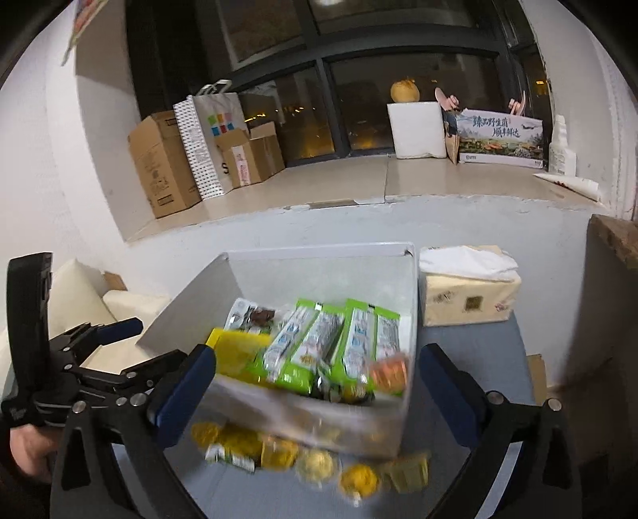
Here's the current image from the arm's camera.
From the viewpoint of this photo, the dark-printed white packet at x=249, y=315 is 15.1 inches away.
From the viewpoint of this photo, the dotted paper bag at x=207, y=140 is 27.4 inches away.
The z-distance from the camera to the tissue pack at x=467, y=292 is 10.1 inches.
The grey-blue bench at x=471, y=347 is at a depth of 10.2 inches.
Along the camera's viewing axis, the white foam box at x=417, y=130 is 23.1 inches out.
